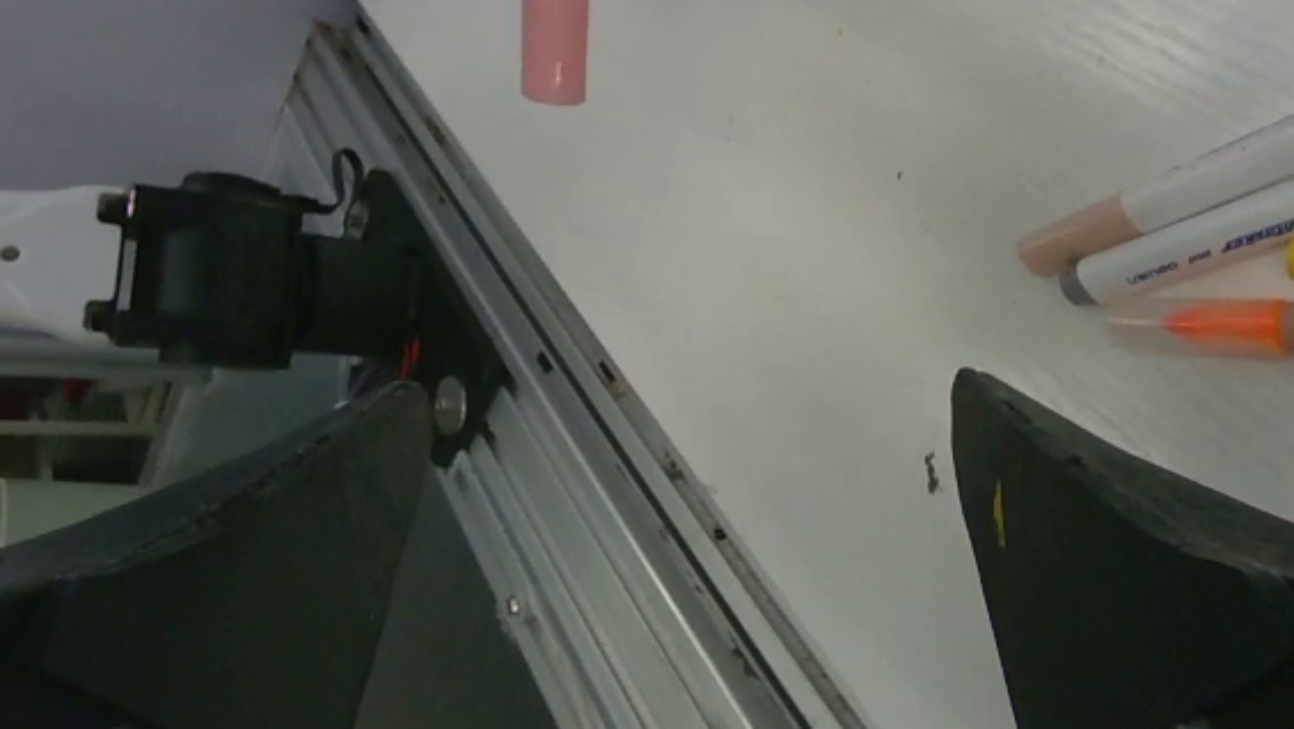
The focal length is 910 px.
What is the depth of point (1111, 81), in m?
0.239
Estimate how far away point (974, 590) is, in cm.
25.1
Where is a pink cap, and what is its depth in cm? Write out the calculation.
Location: (557, 14)
Endpoints: (523, 17), (587, 17)
Size in the image = 587 - 523 = 64 px
Actual size ≈ 1.1 cm
Depth = focal length × actual size / size in the image = 910 × 1.1 / 64 = 15.6 cm
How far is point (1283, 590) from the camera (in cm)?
6.2
